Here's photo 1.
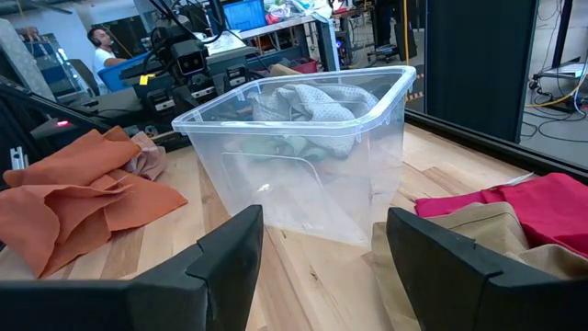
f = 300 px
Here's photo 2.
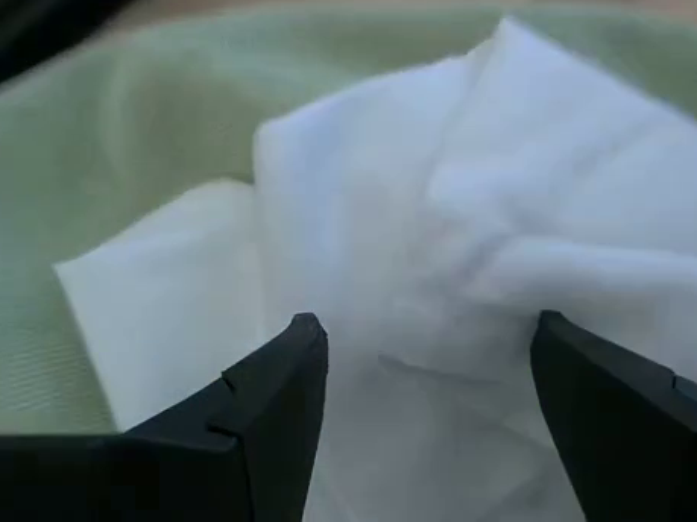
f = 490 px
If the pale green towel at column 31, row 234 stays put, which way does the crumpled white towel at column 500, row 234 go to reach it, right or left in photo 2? left
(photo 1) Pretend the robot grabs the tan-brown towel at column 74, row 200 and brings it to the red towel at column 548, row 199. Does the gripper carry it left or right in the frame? right
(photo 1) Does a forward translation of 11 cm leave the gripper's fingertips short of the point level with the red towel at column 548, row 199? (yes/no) Yes
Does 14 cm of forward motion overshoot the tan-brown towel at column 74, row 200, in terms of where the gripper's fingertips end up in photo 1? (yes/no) No
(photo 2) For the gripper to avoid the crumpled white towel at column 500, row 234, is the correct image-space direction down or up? down
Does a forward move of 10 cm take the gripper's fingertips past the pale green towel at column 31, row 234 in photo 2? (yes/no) Yes
